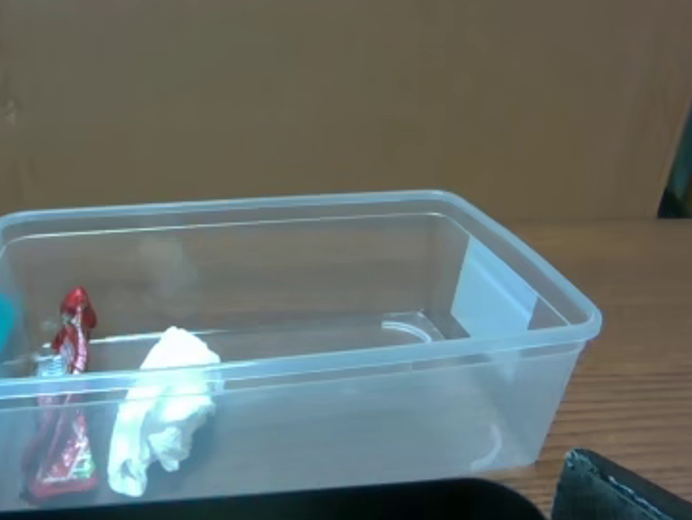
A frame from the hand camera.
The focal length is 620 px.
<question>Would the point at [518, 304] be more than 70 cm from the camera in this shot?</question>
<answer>no</answer>
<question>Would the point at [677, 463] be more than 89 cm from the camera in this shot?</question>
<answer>no</answer>
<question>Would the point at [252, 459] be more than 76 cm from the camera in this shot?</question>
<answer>no</answer>
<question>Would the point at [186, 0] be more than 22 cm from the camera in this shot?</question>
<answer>yes</answer>
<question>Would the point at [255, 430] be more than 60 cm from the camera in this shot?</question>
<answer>no</answer>
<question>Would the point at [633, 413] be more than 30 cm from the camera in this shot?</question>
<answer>yes</answer>
